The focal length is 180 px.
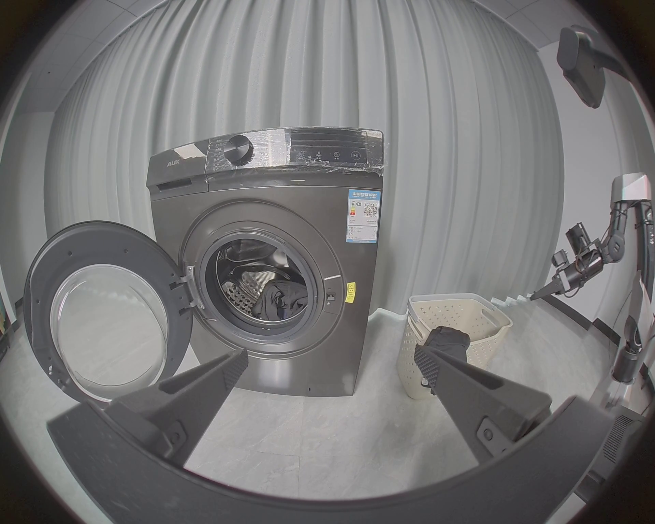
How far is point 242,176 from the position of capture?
12.75 inches

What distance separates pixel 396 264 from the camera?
3.341 feet

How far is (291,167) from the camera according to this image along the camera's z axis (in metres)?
0.32

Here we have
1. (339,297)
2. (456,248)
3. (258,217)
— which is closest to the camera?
(258,217)

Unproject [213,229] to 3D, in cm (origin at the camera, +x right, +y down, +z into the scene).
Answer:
(-27.2, -7.5, 37.4)

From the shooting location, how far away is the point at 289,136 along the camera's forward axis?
303mm

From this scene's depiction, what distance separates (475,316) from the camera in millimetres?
626

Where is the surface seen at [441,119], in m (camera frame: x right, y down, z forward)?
(0.621, -0.772, 0.693)

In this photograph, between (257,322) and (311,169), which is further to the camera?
(257,322)

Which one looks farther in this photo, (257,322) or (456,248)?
(456,248)

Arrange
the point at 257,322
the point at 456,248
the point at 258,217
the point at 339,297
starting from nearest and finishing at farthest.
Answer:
the point at 258,217 → the point at 339,297 → the point at 257,322 → the point at 456,248

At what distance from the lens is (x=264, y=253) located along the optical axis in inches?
26.70

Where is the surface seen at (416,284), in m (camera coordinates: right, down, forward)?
(0.568, 0.147, 1.056)

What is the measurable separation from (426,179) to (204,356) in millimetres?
1261

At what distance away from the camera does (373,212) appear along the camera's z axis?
0.35 m

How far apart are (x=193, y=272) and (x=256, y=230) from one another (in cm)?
23.0

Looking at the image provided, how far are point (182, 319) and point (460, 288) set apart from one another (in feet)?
4.97

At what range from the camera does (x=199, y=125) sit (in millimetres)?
676

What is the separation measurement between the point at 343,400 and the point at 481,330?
65.0 centimetres

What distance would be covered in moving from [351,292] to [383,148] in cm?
32.3

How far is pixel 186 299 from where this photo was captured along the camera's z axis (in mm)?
390

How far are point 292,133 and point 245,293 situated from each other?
645 mm

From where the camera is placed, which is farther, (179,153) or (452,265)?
(452,265)
